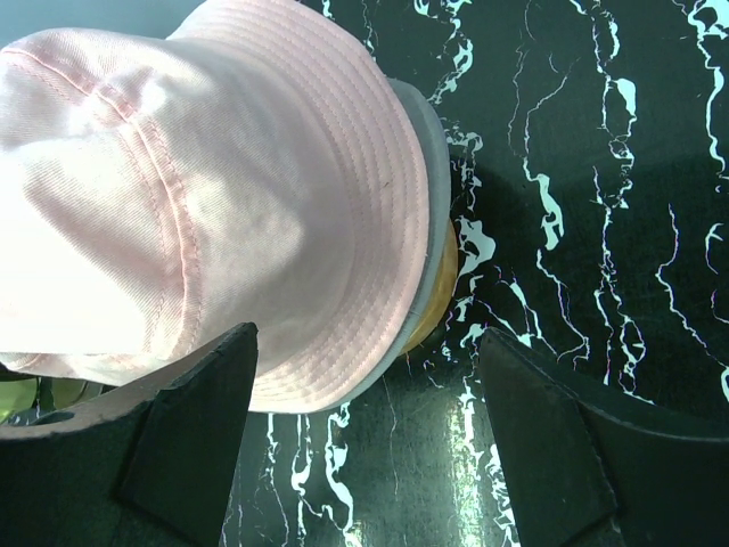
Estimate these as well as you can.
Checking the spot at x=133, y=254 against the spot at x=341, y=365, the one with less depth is the spot at x=133, y=254.
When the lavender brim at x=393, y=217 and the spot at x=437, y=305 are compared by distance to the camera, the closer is the lavender brim at x=393, y=217.
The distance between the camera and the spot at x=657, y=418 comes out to 7 centimetres.
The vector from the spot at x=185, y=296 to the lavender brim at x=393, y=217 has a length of 12 centimetres.
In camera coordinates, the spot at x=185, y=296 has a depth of 15 centimetres.
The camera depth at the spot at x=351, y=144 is 21 centimetres.
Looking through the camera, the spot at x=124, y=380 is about 20 centimetres away.
